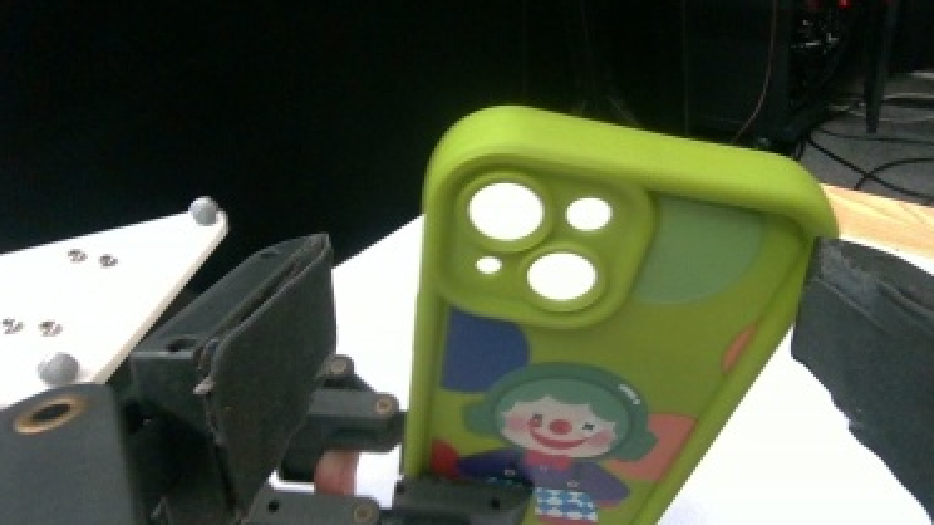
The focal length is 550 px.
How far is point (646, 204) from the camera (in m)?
0.09
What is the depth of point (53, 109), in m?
0.85
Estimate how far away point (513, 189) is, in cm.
9.2
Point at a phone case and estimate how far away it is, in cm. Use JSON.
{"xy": [618, 247], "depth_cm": 9.5}
